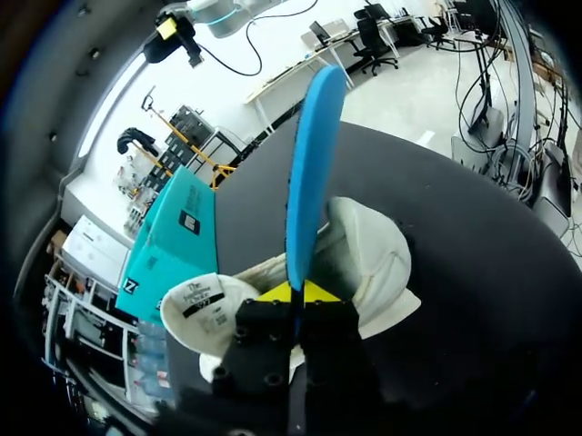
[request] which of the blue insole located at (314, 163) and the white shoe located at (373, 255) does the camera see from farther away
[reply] The white shoe.
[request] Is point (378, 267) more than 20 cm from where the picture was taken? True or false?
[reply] False.
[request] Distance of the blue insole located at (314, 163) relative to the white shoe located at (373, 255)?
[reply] Approx. 6.3 cm.
